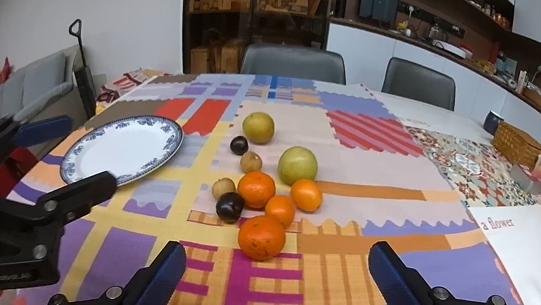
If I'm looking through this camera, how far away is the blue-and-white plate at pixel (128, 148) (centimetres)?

around 32.2 cm

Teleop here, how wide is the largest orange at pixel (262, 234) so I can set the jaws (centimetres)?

around 4.0 cm

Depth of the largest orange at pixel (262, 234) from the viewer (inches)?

around 7.4 in

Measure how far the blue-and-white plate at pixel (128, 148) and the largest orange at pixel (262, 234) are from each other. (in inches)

around 11.0 in

